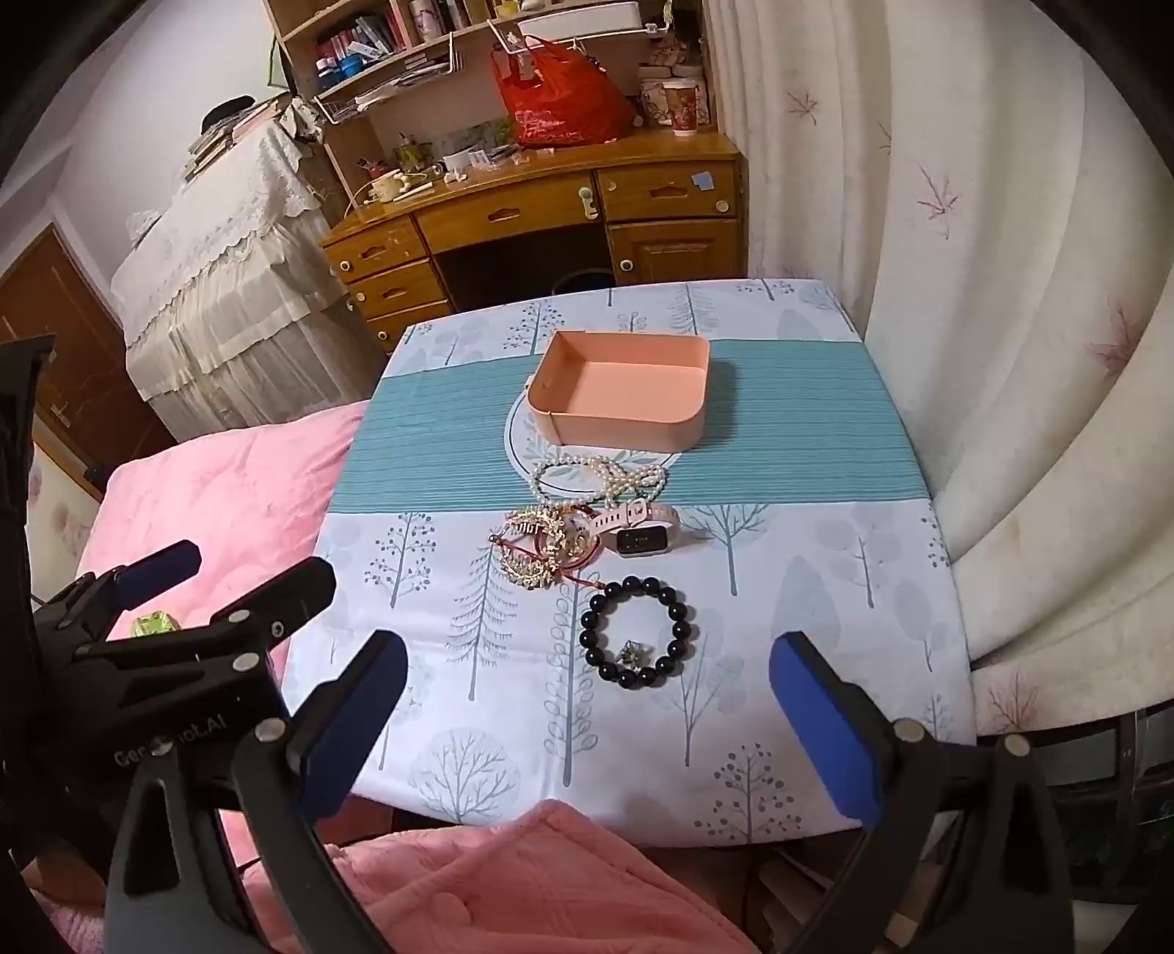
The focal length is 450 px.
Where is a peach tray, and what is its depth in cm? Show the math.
Position in the image: (601, 389)
Edge pixels: (529, 383), (704, 396)
Size in the image = sqrt((704 - 529)**2 + (396 - 383)**2) = 175 px
Actual size ~ 18.6 cm
Distance from the camera = focal length * actual size / size in the image = 450 * 18.6 / 175 = 47.8 cm
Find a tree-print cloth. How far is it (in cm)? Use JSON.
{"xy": [800, 498], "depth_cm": 37.4}
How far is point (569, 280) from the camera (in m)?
1.42
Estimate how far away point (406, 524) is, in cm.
44.7
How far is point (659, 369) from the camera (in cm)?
48.7
